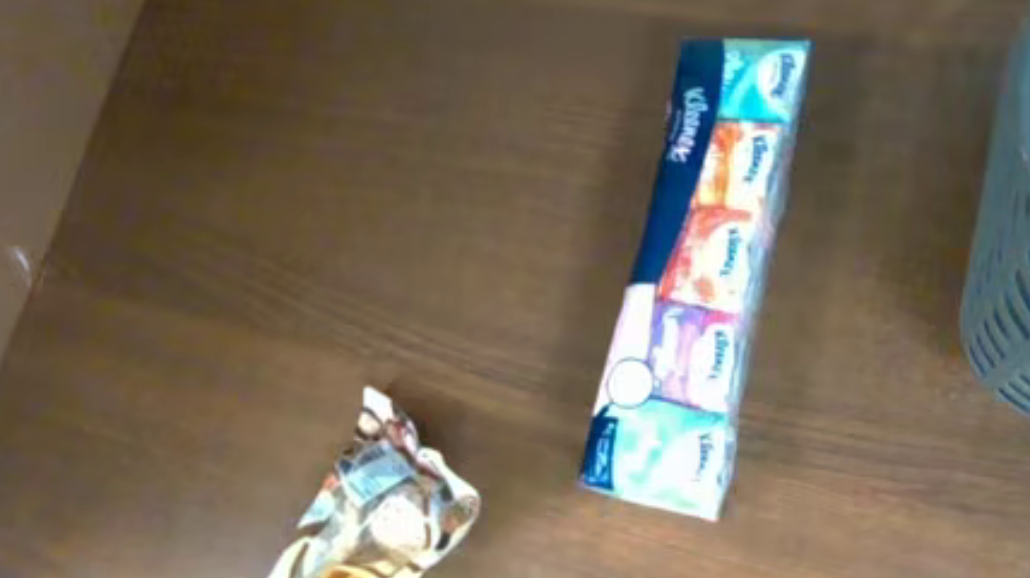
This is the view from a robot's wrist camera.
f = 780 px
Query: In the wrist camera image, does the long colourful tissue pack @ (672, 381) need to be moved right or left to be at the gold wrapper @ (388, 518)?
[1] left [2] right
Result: 1
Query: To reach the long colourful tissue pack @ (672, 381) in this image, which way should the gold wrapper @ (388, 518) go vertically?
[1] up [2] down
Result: 1
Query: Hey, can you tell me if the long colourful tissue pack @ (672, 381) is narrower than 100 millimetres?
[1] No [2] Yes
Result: 2
